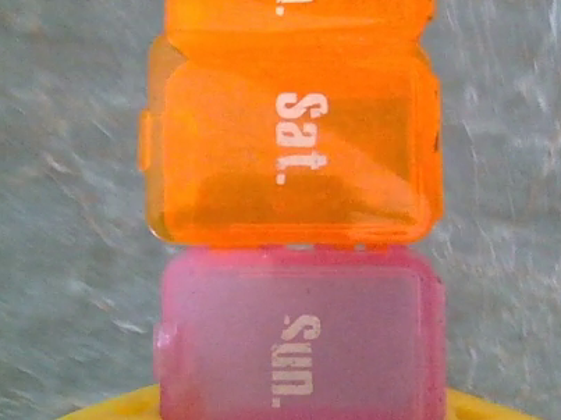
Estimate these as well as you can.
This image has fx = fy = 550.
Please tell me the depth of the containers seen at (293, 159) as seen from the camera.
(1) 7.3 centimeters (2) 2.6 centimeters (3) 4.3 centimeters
(1)
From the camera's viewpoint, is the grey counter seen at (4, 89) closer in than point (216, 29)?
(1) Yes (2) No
(2)
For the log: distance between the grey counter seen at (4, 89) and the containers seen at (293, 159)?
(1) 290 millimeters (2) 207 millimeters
(2)
